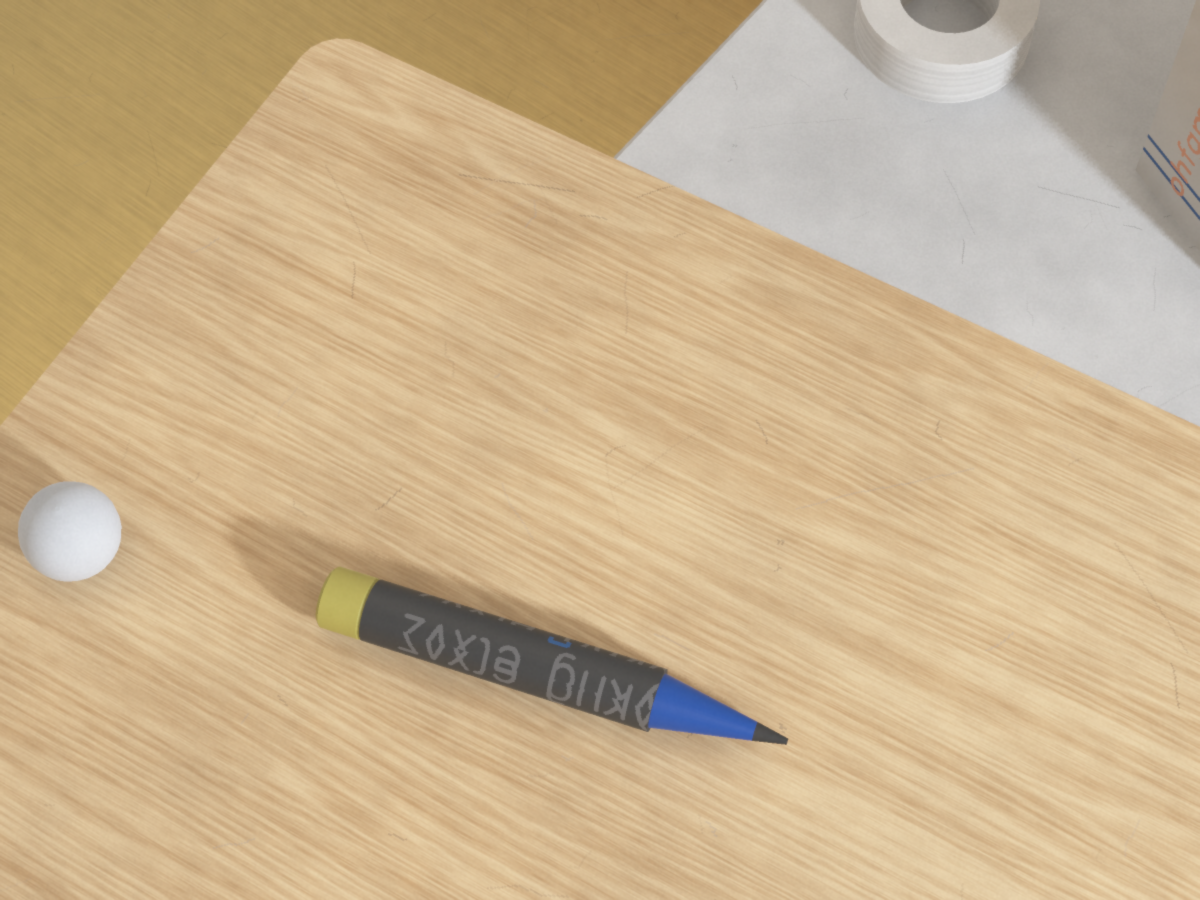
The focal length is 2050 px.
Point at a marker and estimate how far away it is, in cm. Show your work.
Position in the image: (525, 658)
Endpoints: (320, 593), (787, 741)
Size in pixels = √((787 - 320)² + (741 - 593)²) = 490 px
Real size ≈ 13.2 cm
Depth = focal length × real size / size in pixels = 2050 × 13.2 / 490 = 55.2 cm
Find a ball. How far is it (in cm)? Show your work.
Position in the image: (69, 531)
Endpoints: (18, 531), (120, 531)
Size in pixels = 120 - 18 = 102 px
Real size ≈ 2.7 cm
Depth = focal length × real size / size in pixels = 2050 × 2.7 / 102 = 54.3 cm
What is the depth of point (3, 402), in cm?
162.5
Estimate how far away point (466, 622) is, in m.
0.551
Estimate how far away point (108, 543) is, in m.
0.564
